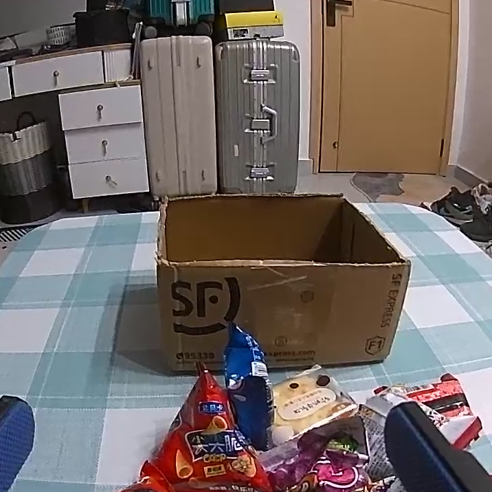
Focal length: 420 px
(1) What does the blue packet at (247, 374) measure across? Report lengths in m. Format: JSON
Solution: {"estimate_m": 0.027}
